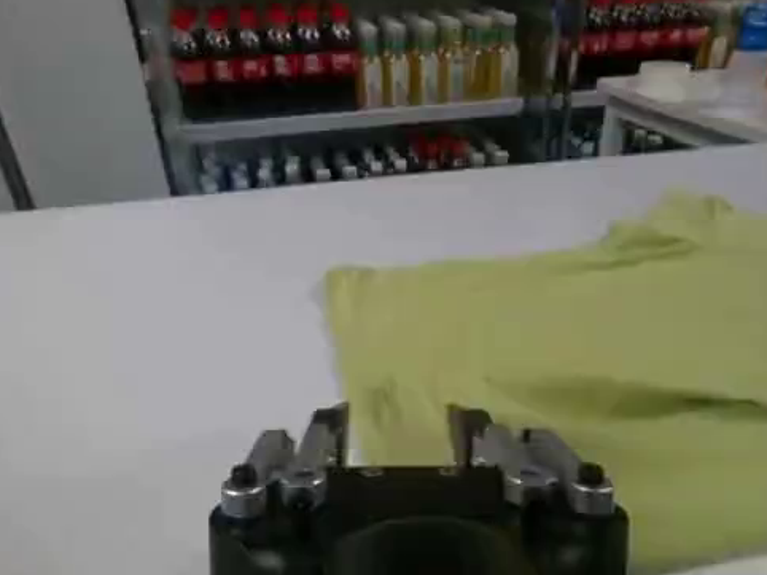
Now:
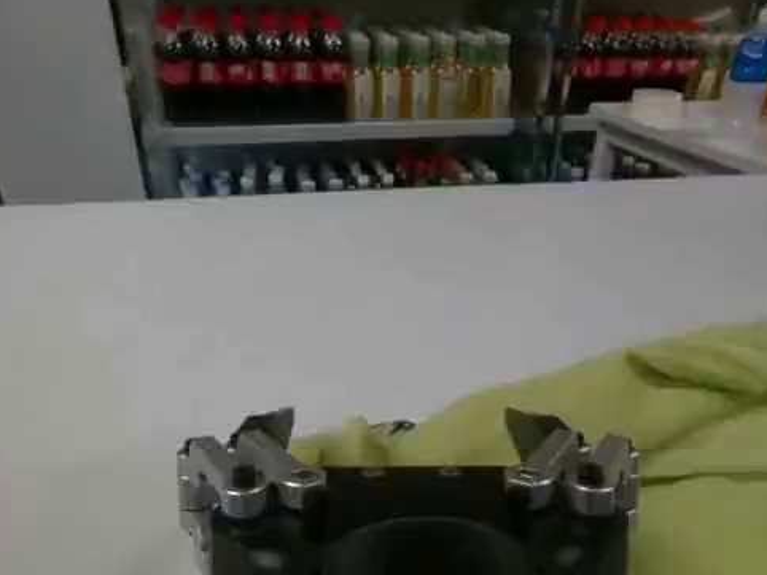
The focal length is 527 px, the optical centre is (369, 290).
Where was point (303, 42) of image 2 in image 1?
[312, 34]
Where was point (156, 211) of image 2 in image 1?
[186, 206]
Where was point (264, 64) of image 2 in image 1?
[277, 59]
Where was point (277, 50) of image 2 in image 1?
[288, 43]
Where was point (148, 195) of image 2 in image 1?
[172, 191]
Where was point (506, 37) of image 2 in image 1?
[512, 17]
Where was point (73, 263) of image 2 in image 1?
[118, 258]
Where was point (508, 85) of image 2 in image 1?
[516, 64]
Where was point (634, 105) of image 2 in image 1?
[642, 79]
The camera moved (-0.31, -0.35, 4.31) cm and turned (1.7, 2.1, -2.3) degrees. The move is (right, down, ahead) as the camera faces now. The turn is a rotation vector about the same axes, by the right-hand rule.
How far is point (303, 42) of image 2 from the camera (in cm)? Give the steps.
In image 1: (312, 34)
Lens distortion: small
Corrected for the turn = (312, 34) rotated by (-1.7, -2.1, 2.3) degrees = (303, 50)
Parallax in y = 50 - 42 = 8 px, too small to triangulate
Depth ~ 121.4 cm
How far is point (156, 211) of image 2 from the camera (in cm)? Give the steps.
In image 1: (186, 206)
Lens distortion: small
Corrected for the turn = (186, 206) rotated by (-1.7, -2.1, 2.3) degrees = (168, 213)
Parallax in x = 168 - 156 = 12 px
Pixels from centre = 168 - 369 = -201 px
Depth = (focal length * move right - pixels from centre * move ahead) / parallax = (527 * (-0.31) - (-201) * 4.31) / 12 = (-163.37 - (-866.31)) / 12 = 702.94 / 12 = 58.6 cm
